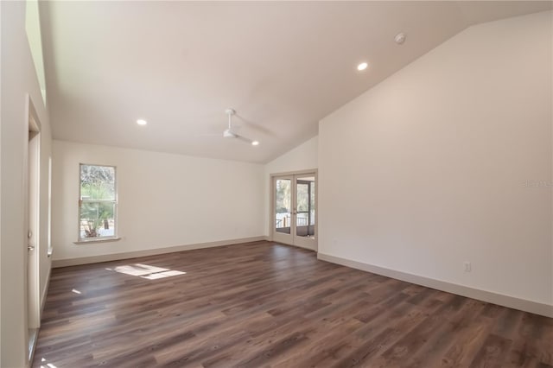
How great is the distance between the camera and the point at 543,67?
3184 millimetres

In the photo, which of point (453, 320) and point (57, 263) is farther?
point (57, 263)

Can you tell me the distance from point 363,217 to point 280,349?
3148 mm

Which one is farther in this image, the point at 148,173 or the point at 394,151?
the point at 148,173

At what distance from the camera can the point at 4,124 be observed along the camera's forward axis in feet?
4.66

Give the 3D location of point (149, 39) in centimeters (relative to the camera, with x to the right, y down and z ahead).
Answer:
(-145, -165, 290)

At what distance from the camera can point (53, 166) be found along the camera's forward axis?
4934mm

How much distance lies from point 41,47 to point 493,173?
5766mm

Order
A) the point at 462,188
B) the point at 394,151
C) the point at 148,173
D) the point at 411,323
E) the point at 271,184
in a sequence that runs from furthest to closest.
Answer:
the point at 271,184, the point at 148,173, the point at 394,151, the point at 462,188, the point at 411,323

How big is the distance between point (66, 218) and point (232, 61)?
4.55 m

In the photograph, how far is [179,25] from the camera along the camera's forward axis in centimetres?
279

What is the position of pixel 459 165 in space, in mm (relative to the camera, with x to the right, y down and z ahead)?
(2716, -276, 3779)

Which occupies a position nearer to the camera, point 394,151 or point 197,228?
point 394,151

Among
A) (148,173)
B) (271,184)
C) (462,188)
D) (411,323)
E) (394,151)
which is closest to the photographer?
(411,323)

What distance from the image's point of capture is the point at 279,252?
648 centimetres

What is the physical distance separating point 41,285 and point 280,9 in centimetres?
427

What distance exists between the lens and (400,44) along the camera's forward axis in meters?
3.76

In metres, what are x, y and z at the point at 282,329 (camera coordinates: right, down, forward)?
(0.06, 1.57, 2.74)

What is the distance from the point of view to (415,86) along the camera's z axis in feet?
14.0

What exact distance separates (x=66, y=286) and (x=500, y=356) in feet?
18.2

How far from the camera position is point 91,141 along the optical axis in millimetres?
5254

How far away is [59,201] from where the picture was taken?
4965mm

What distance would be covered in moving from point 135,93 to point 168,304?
121 inches
